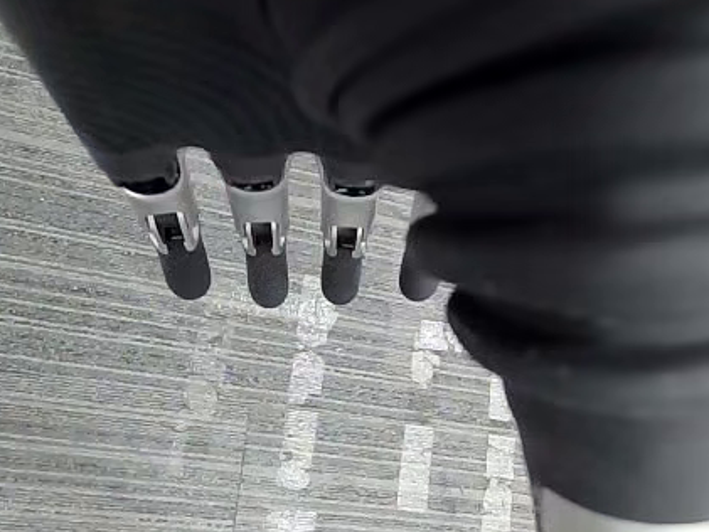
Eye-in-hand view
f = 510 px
which nearer the spot at pixel (283, 448) vs the spot at pixel (610, 34): spot at pixel (610, 34)
the spot at pixel (9, 455) depth (from camera) (inches): 21
camera range to the spot at pixel (96, 302) (inches): 23
